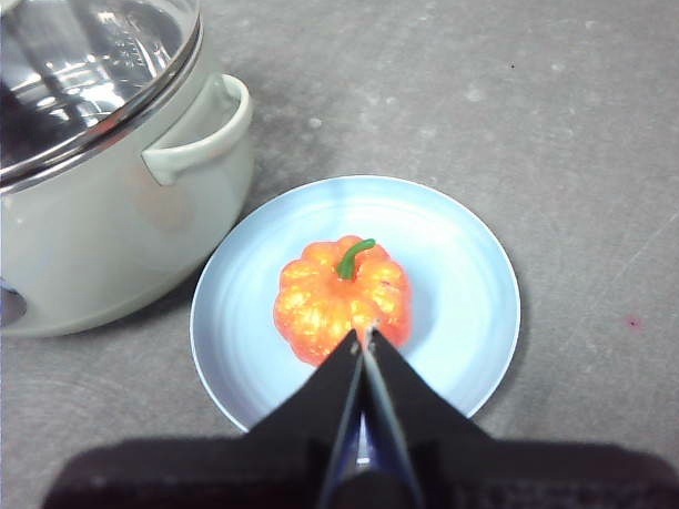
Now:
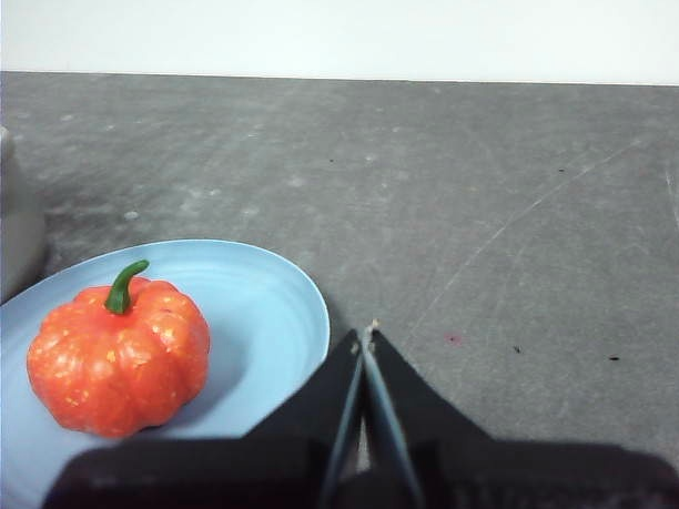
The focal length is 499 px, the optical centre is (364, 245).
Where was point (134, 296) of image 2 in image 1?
[358, 264]
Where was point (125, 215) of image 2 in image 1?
[310, 122]
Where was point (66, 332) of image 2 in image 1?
[308, 294]
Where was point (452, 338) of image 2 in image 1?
[632, 323]
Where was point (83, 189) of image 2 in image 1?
[265, 81]
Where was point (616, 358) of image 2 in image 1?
out of view
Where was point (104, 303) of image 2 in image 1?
[335, 267]
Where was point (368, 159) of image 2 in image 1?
[555, 68]
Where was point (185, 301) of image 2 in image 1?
[399, 272]
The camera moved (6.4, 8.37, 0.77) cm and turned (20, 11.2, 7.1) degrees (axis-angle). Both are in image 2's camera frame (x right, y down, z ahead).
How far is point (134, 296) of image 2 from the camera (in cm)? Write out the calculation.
Match in image 1: (358, 264)
Lens distortion: small
With the camera's turn undone = (358, 264) rotated by (-20, -11.2, -7.1) degrees = (268, 458)
Disparity in y = 458 - 296 = 162 px
Pixels from centre = 458 - 245 = 213 px
Depth = (focal length * move down - pixels from centre * move ahead) / disparity = (499 * 8.37 - 213 * 0.77) / 162 = (4176.63 - 164.01) / 162 = 4012.62 / 162 = 24.8 cm
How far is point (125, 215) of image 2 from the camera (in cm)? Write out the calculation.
Match in image 1: (310, 122)
Lens distortion: small
With the camera's turn undone = (310, 122) rotated by (-20, -11.2, -7.1) degrees = (205, 311)
Disparity in y = 311 - 215 = 96 px
Pixels from centre = 311 - 245 = 66 px
Depth = (focal length * move down - pixels from centre * move ahead) / disparity = (499 * 8.37 - 66 * 0.77) / 96 = (4176.63 - 50.82) / 96 = 4125.81 / 96 = 43.0 cm
